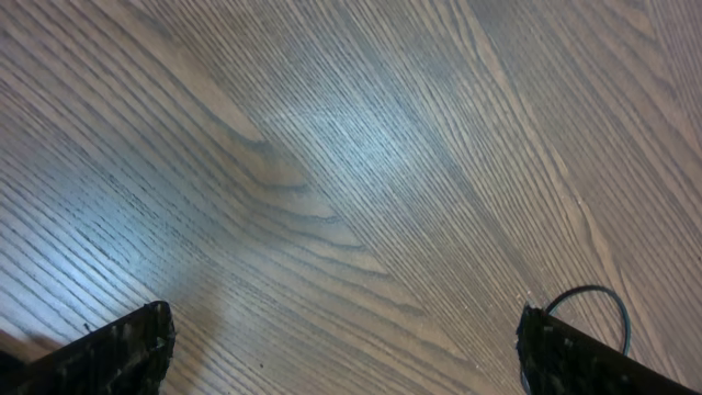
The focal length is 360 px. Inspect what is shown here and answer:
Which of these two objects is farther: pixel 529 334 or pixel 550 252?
pixel 550 252

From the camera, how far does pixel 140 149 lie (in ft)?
0.685

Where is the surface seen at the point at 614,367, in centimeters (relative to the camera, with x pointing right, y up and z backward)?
(4.7, -3.0, -6.4)

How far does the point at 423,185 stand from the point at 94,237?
0.215 meters

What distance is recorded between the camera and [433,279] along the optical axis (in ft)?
0.921

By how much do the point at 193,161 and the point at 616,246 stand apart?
0.361 meters

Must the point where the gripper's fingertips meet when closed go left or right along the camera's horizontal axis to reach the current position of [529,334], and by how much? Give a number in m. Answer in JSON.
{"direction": "right", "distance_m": 0.046}

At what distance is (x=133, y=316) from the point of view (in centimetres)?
8.0

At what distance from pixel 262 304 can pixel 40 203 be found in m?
0.145

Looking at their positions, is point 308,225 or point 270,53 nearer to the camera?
point 270,53

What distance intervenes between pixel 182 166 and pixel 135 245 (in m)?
0.058

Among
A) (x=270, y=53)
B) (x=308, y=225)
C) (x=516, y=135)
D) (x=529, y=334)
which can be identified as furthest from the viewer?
(x=516, y=135)

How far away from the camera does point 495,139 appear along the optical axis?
0.871ft

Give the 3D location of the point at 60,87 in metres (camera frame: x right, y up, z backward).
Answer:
(-0.159, 0.061, -0.192)

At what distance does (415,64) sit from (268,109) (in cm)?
10.2

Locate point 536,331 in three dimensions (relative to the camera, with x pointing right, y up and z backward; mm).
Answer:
(46, -33, -87)

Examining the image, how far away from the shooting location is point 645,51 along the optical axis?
0.281 m

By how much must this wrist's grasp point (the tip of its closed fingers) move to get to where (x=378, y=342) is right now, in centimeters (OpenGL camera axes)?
(2.2, -8.0, -18.7)

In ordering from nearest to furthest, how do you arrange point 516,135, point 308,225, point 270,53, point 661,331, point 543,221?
point 270,53
point 308,225
point 516,135
point 543,221
point 661,331

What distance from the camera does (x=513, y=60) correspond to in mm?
255

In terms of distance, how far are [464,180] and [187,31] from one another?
0.207 meters

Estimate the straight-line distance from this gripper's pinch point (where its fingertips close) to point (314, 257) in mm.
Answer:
159

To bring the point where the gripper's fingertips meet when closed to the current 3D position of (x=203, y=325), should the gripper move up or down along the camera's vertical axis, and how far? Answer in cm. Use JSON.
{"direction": "down", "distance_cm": 5.3}

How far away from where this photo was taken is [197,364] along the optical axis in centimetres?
24.9

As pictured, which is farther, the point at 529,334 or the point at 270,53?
the point at 270,53

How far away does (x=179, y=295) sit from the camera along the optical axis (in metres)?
0.234

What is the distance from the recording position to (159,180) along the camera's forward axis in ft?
0.706
